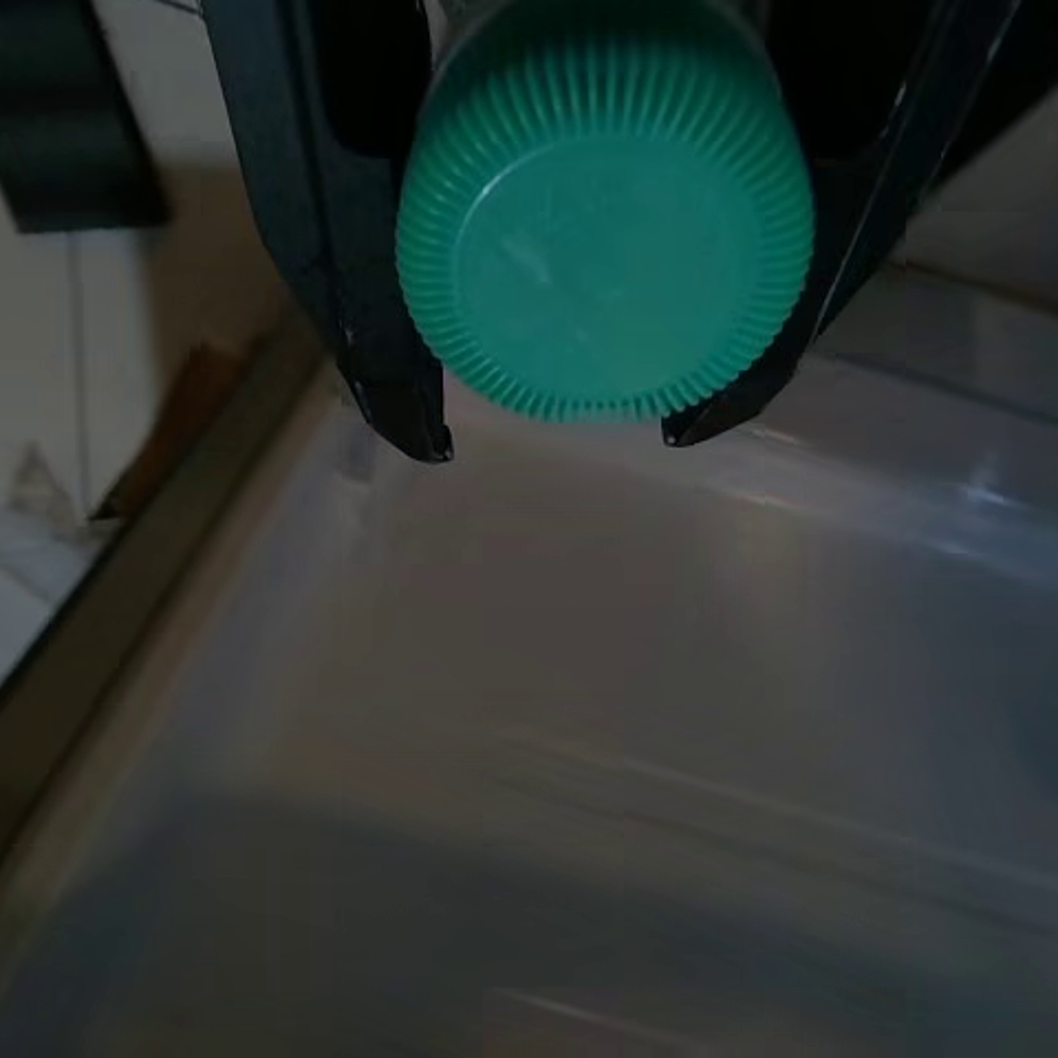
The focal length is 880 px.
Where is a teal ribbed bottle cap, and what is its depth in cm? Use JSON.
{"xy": [607, 197], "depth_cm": 6.3}
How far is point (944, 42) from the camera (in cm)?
6.6
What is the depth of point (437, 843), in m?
0.243
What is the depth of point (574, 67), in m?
0.060
